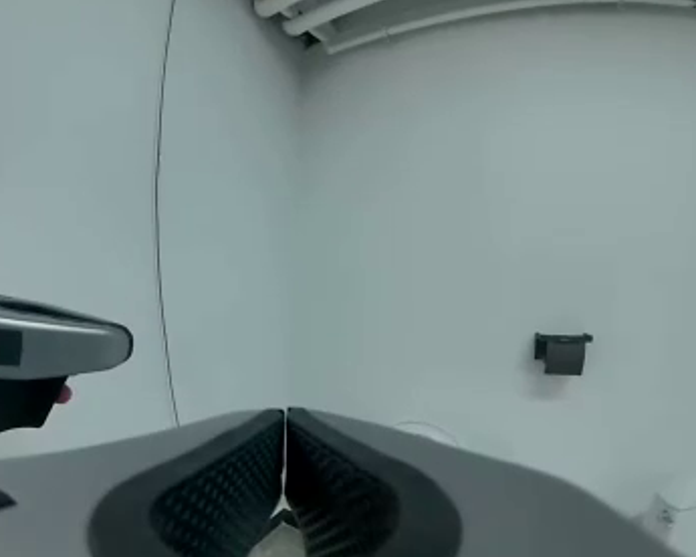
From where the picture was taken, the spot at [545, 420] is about 100 centimetres away.
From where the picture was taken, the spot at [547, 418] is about 100 centimetres away.
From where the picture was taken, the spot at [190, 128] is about 86 centimetres away.
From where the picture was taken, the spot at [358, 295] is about 134 centimetres away.
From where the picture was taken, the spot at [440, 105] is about 124 centimetres away.
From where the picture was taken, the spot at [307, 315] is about 143 centimetres away.
